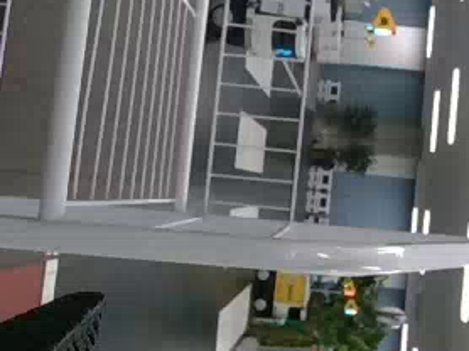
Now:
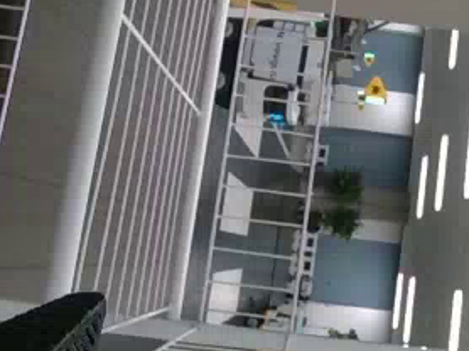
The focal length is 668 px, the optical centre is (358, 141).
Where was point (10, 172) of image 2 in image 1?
[18, 81]
